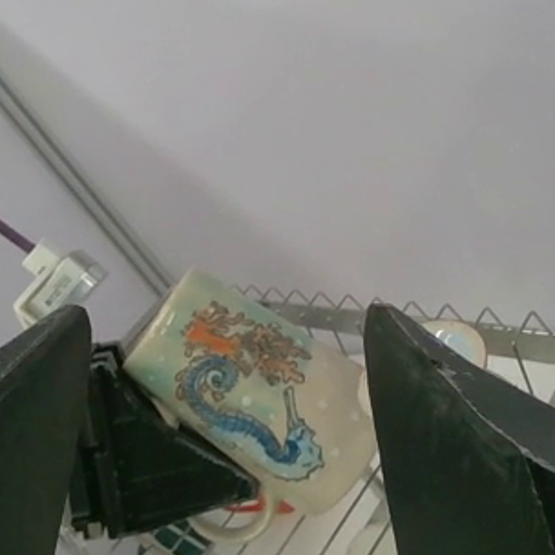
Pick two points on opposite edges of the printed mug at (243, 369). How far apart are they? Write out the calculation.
Actual size ≈ 14.2 cm
Opposite edges: (176, 287), (345, 491)
Size in the image = √((345 − 176)² + (491 − 287)²) = 265 px
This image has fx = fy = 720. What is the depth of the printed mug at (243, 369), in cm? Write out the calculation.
Distance from the camera = focal length × actual size / size in the image = 720 × 14.2 / 265 = 38.6 cm
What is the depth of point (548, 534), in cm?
6.3
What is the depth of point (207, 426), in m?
0.38
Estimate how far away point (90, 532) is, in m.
0.38
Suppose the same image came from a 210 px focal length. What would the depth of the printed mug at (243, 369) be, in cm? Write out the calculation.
Distance from the camera = focal length × actual size / size in the image = 210 × 14.2 / 265 = 11.3 cm
